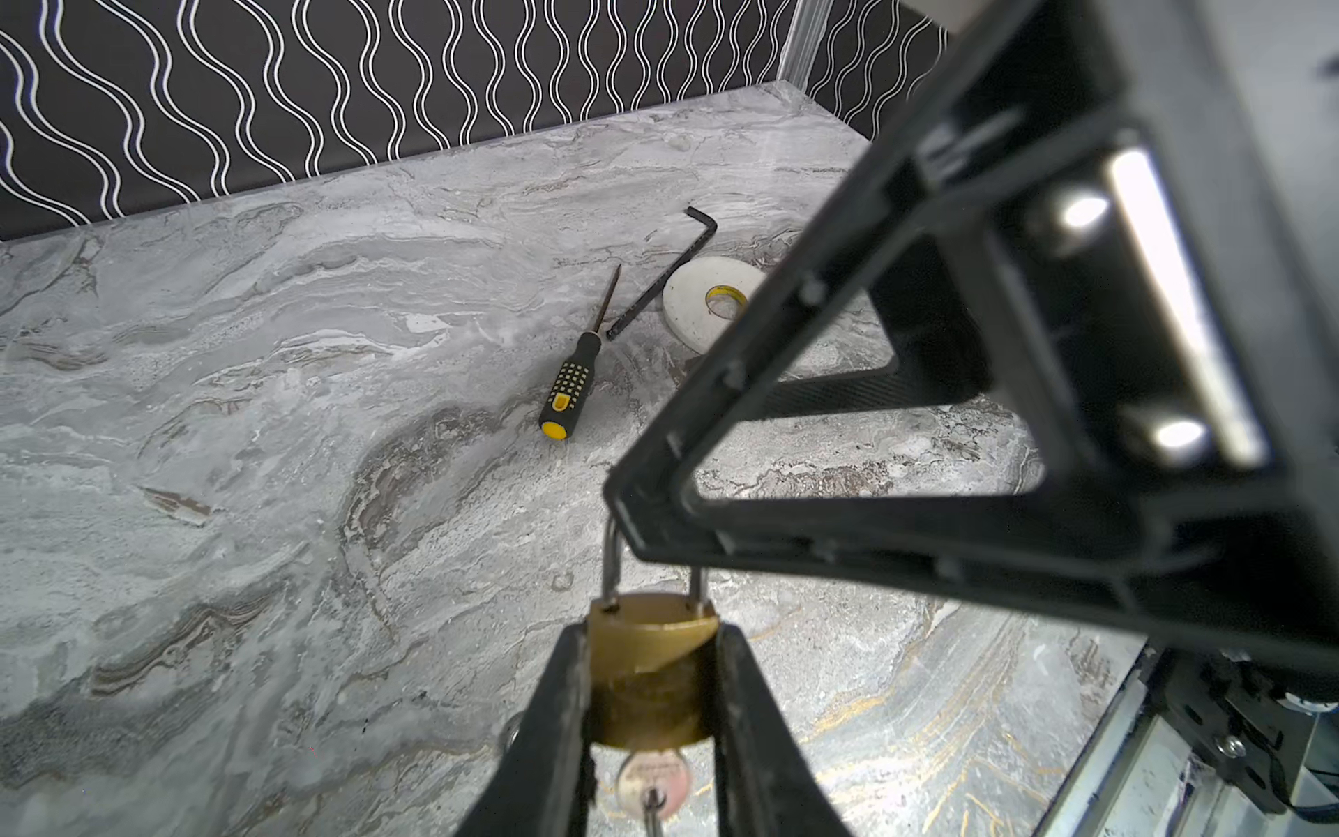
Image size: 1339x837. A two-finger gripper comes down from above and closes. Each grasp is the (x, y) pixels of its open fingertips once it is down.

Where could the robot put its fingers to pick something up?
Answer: [[563, 352], [609, 366]]

